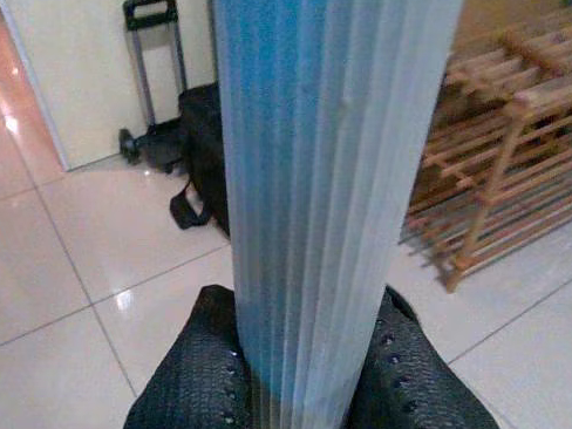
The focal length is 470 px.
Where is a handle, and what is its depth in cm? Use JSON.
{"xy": [135, 22], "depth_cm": 119.1}
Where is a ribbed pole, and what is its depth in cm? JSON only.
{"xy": [299, 243], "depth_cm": 5.7}
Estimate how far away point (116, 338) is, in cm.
95.3
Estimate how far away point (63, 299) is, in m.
1.03
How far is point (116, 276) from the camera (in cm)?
106.1
